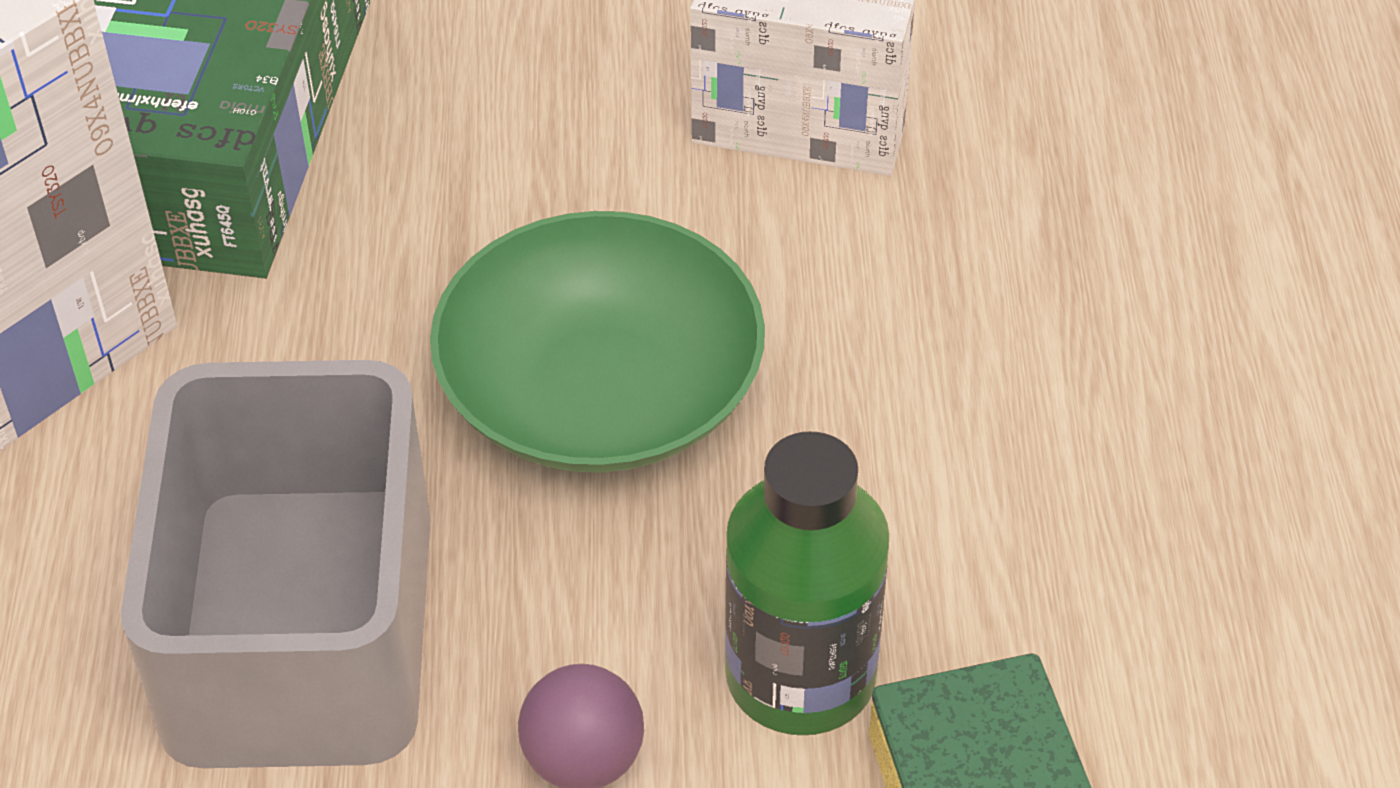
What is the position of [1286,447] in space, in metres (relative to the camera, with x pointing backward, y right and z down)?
(-0.933, 0.223, 0.020)

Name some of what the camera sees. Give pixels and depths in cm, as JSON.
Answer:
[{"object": "ball", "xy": [581, 727], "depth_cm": 80.9}, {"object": "box", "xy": [802, 79], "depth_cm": 99.4}]

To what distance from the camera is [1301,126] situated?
1043 millimetres

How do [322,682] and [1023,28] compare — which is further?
[1023,28]

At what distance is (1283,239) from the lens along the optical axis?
39.41 inches

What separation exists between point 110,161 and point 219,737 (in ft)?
0.709

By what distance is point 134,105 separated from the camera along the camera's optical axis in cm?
96.0

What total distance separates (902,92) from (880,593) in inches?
10.66

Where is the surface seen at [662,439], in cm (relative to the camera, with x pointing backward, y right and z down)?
(-92.7, -1.4, 1.7)

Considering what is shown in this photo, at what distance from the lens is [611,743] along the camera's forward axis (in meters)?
0.812

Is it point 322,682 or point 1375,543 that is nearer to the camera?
point 322,682

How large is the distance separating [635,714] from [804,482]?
0.107m

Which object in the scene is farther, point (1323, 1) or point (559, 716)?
point (1323, 1)

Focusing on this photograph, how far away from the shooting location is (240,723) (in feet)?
2.702

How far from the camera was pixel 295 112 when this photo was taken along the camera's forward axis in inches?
39.35

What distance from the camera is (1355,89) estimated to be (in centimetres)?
105.7

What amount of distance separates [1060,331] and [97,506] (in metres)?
0.378

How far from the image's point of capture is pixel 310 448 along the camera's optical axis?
896mm
